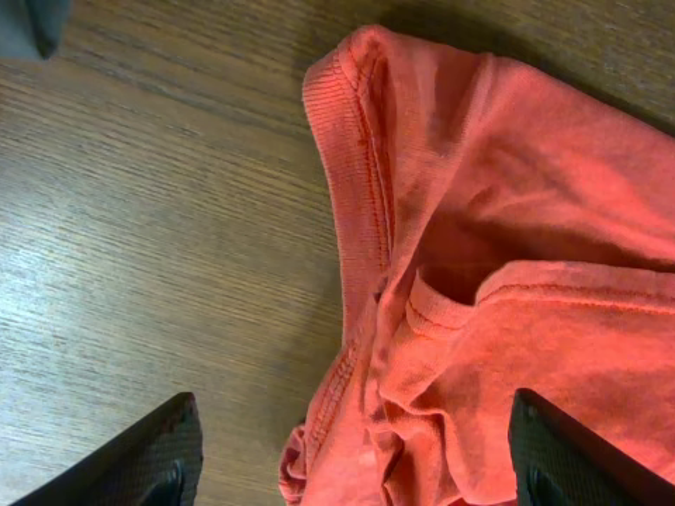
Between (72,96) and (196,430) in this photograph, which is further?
(72,96)

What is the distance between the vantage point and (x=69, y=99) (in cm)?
16.0

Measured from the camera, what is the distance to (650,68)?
145mm

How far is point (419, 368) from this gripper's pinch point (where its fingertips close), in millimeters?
48

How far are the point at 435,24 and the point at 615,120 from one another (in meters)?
0.066

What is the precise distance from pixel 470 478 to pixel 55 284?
18.0 centimetres

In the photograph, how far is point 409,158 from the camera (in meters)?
0.130

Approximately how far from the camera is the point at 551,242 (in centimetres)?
15.3

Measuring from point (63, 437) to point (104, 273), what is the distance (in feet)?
0.329

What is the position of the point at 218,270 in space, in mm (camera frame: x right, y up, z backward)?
(-47, -7, -185)

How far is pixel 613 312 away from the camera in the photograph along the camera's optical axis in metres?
0.154

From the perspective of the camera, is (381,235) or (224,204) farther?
(224,204)

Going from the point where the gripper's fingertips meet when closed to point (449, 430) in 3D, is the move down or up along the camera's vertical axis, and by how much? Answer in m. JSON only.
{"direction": "down", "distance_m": 0.028}

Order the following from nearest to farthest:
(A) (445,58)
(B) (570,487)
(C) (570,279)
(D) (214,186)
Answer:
(B) (570,487), (A) (445,58), (C) (570,279), (D) (214,186)

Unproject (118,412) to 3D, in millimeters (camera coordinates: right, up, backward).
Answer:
(-103, -76, -220)

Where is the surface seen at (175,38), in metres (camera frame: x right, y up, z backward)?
(-0.053, 0.070, -0.150)

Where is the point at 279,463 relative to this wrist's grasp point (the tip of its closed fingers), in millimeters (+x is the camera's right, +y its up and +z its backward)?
(-33, -71, -134)

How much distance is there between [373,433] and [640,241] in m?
0.116

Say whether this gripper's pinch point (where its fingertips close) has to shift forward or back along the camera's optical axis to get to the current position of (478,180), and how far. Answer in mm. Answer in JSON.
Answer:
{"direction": "forward", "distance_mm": 50}

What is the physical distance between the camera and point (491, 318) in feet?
0.496

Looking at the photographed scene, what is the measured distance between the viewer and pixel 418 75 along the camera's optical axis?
0.127 meters

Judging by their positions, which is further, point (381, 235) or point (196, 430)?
point (381, 235)

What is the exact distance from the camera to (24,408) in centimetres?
22.1

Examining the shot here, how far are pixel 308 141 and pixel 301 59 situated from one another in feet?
0.088

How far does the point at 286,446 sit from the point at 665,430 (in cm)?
16.0

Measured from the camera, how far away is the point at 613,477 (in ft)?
0.192

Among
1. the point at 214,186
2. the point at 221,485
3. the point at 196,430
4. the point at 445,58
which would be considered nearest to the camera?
the point at 196,430
